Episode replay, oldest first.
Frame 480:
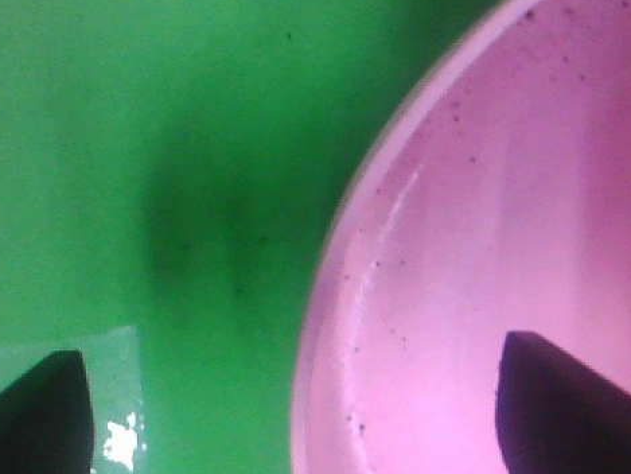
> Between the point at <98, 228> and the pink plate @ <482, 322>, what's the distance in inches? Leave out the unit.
3.4
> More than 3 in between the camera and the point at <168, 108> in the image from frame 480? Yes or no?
Yes
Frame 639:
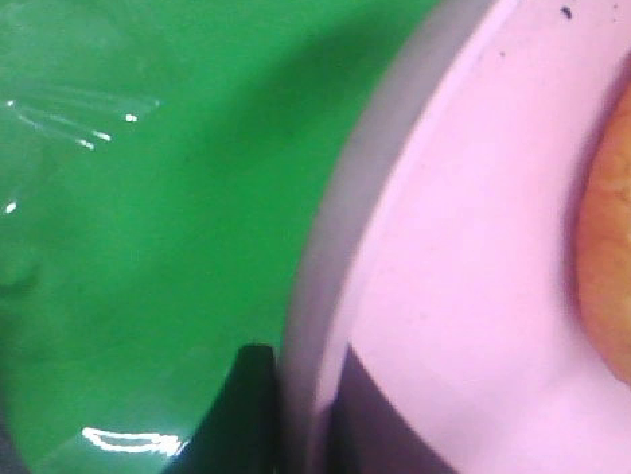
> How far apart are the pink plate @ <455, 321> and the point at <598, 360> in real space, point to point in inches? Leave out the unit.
1.9
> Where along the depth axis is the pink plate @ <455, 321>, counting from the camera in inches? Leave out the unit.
5.2
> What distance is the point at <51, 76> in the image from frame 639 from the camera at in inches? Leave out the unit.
7.6
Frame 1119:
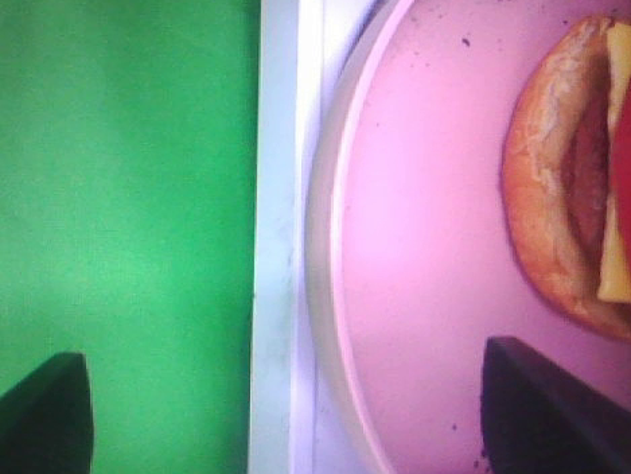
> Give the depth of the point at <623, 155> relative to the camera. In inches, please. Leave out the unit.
8.0
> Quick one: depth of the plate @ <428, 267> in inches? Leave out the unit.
8.8
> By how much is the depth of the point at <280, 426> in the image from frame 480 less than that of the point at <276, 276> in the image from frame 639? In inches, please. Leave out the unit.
3.7
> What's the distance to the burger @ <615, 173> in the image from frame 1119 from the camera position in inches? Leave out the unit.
8.1
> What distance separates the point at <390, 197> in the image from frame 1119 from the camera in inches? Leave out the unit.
8.5
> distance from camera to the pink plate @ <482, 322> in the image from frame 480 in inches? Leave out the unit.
5.9
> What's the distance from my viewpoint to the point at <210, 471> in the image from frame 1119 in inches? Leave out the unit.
9.5
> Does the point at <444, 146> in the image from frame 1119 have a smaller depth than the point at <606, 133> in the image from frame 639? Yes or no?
No
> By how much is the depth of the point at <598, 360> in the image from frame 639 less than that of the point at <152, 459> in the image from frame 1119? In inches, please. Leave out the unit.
2.7
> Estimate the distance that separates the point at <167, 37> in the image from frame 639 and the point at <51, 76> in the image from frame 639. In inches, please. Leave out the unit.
1.5
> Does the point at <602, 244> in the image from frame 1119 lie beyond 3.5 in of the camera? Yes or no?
Yes
